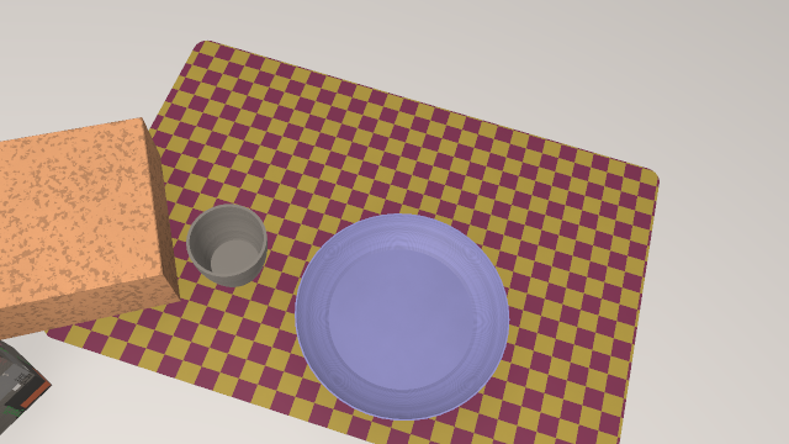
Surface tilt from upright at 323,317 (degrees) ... 65
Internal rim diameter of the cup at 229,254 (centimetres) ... 5
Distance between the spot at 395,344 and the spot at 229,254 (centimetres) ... 15
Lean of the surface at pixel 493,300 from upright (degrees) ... 57
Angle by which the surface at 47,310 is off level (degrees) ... 90
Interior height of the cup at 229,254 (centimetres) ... 4
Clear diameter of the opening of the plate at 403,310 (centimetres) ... 16
